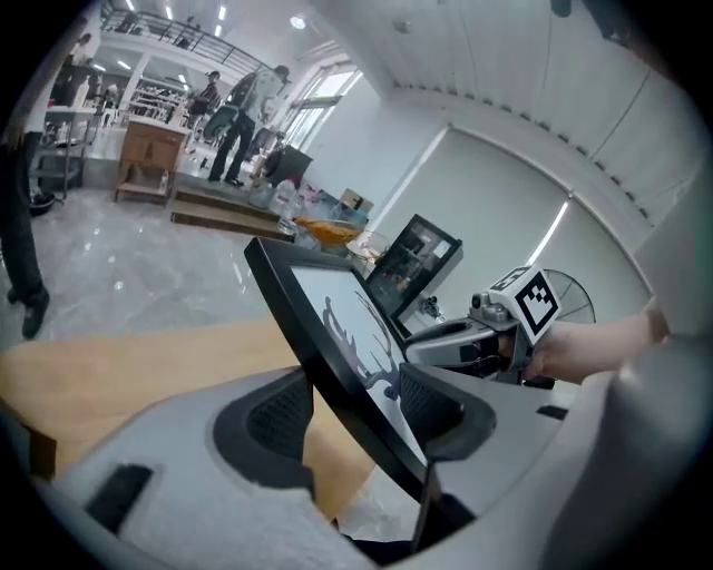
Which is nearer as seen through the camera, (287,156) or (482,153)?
(482,153)

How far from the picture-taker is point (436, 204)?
1898mm

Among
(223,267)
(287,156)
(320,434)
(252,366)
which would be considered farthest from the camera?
(287,156)

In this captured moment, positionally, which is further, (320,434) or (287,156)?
(287,156)

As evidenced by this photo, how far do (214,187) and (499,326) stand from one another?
2.714 meters

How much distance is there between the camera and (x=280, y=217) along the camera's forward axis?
221.4 centimetres

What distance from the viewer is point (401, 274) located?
116.1cm

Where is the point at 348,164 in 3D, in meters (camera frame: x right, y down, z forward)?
(-0.123, -1.937, 2.414)

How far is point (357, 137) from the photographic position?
231.4 centimetres

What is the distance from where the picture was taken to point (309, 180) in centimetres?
291.4

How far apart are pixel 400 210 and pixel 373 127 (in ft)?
5.134

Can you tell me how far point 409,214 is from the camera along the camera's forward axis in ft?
6.882

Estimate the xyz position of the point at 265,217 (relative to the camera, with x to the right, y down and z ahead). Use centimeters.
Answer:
(-123.7, -89.0, 206.3)

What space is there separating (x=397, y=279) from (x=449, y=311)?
3.646 feet

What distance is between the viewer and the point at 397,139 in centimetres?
194.1

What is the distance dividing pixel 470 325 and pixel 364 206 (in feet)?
7.426

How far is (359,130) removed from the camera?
2.288 meters
